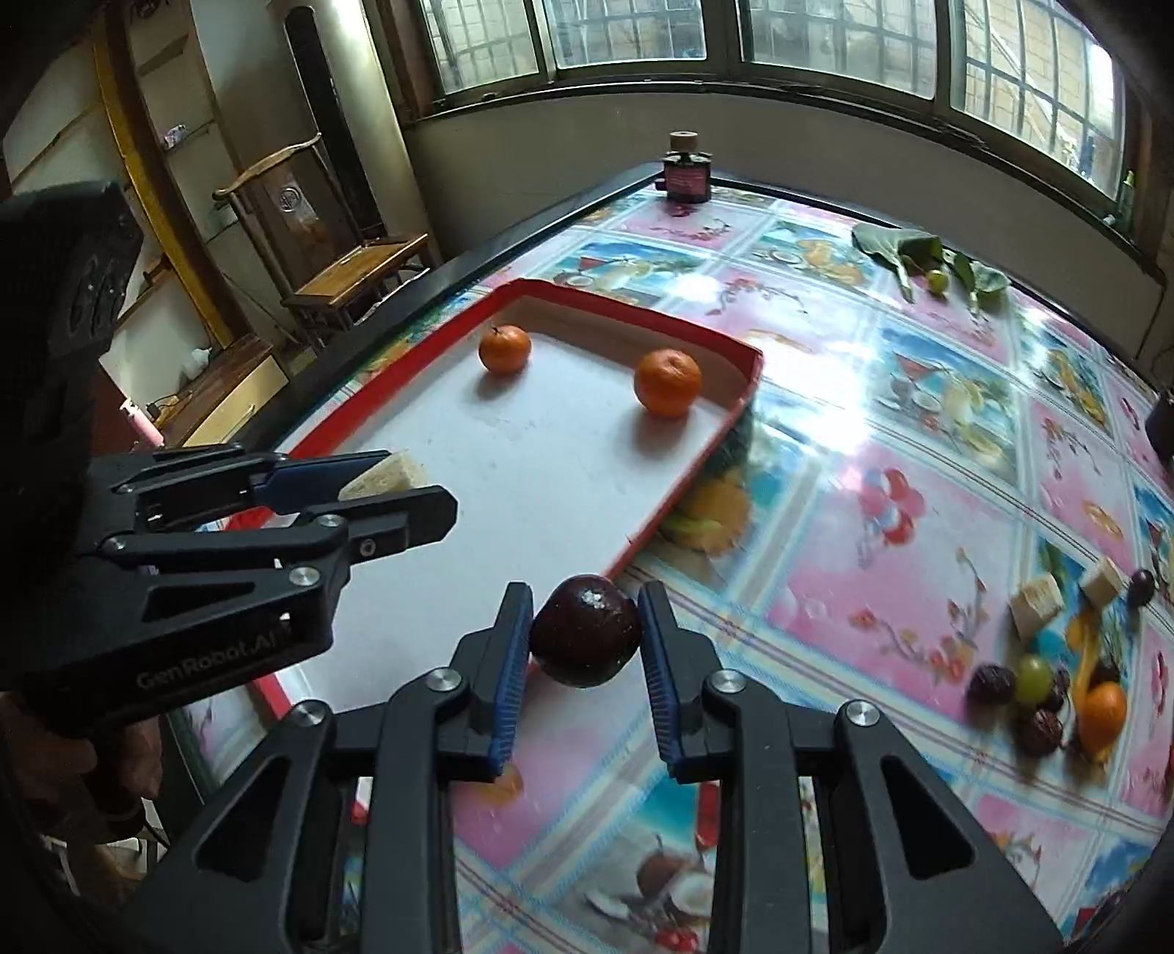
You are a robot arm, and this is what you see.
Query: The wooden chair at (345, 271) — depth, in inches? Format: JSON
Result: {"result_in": 49.1}
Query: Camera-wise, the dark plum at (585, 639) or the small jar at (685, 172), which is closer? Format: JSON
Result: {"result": "dark plum"}
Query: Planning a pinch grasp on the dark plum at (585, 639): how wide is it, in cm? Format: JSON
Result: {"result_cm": 2.5}
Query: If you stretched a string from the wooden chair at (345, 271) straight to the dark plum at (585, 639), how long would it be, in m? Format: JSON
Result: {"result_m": 1.583}
